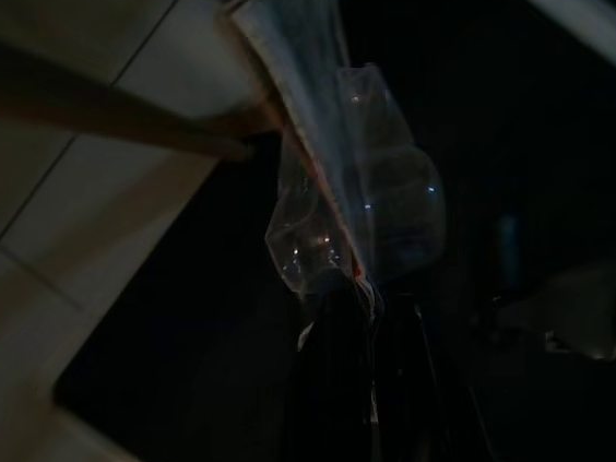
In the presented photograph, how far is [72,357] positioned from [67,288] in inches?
4.02

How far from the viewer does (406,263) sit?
0.111 m

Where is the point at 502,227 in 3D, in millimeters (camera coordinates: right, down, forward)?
(280, -5, 623)

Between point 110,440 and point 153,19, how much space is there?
0.623 m

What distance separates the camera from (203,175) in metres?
0.644

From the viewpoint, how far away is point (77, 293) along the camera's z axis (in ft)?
2.152

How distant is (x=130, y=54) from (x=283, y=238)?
64.0cm

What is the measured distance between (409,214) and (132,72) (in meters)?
0.645

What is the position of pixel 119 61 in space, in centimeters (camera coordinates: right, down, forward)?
(-27.6, -24.9, 65.2)

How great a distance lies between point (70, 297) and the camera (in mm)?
656

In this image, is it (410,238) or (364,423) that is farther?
(410,238)

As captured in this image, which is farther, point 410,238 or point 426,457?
point 410,238

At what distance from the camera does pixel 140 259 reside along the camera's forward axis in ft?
2.142

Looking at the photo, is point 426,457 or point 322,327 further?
point 322,327

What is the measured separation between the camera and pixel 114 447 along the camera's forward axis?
65.8cm

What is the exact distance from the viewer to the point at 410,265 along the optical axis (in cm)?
11.2

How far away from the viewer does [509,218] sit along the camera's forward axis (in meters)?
0.623
